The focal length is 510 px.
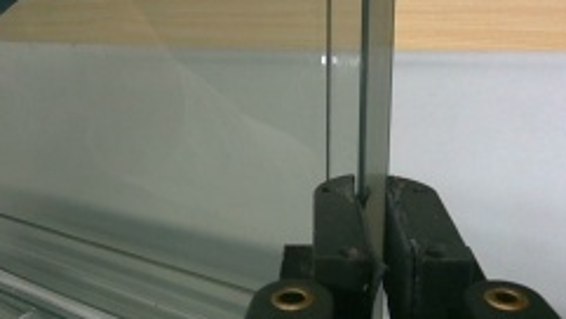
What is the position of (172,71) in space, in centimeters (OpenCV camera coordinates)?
(-3.1, -2.5, 14.9)

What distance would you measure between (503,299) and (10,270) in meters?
0.17

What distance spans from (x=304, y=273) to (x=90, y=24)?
112 mm

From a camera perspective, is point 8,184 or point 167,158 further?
point 8,184

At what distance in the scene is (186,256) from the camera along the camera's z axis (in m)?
0.17

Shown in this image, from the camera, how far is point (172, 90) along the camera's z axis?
0.499ft

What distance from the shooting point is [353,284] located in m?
0.07

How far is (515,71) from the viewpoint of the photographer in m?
0.19

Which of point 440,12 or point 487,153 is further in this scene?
point 440,12

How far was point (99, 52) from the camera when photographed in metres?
0.16

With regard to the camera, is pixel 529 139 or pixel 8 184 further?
pixel 8 184

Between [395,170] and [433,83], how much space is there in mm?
46

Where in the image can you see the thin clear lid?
(137, 130)

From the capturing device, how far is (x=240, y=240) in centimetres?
16.7

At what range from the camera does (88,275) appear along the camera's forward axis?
0.583 ft

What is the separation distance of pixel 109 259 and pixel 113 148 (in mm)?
39

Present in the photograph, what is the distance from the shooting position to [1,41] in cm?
17.7

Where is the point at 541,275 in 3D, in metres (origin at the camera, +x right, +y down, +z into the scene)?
(0.074, 0.033, 0.139)
